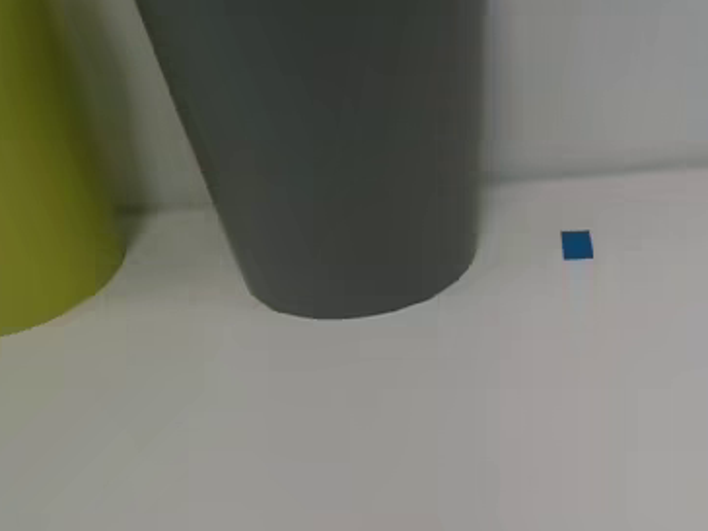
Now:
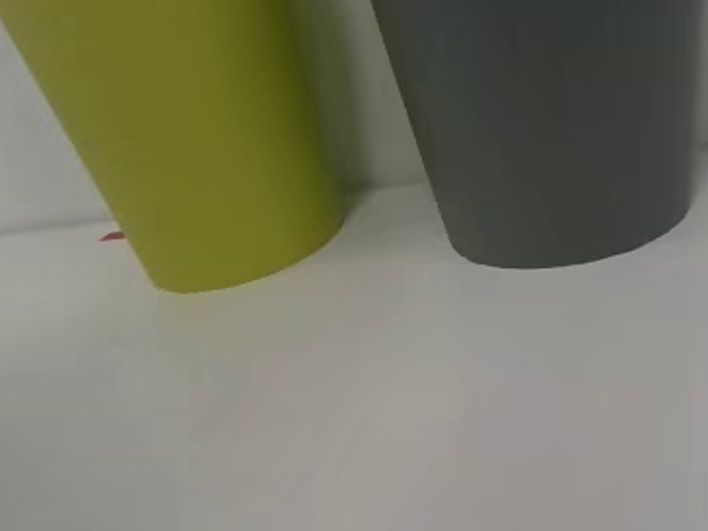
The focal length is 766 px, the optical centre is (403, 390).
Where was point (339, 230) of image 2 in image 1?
[122, 264]
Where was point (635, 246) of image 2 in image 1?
[430, 295]
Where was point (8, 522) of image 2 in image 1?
out of view
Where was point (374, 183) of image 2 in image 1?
[155, 206]
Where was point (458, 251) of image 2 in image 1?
[256, 297]
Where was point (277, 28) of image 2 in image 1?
[41, 57]
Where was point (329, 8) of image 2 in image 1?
[96, 22]
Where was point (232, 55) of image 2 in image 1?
out of view
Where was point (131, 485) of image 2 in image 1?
out of view
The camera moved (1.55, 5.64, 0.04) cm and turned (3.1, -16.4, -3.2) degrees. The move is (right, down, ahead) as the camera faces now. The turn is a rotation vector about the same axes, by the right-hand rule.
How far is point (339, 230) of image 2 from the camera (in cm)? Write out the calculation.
In image 1: (122, 264)
Lens distortion: small
Corrected for the turn = (122, 264) rotated by (-3.1, 16.4, 3.2) degrees = (360, 304)
Shift in y = 304 - 230 = 74 px
Pixels from centre = 304 - 390 = -86 px
Depth = (focal length · move down - pixels from centre · move ahead) / shift = (766 · 5.64 - (-86) · 0.04) / 74 = (4320.24 - (-3.44)) / 74 = 4323.68 / 74 = 58.4 cm
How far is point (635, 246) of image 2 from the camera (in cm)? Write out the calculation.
In image 1: (430, 295)
Lens distortion: small
Corrected for the turn = (430, 295) rotated by (-3.1, 16.4, 3.2) degrees = (662, 341)
Shift in y = 341 - 246 = 95 px
Pixels from centre = 341 - 390 = -49 px
Depth = (focal length · move down - pixels from centre · move ahead) / shift = (766 · 5.64 - (-49) · 0.04) / 95 = (4320.24 - (-1.96)) / 95 = 4322.2 / 95 = 45.5 cm
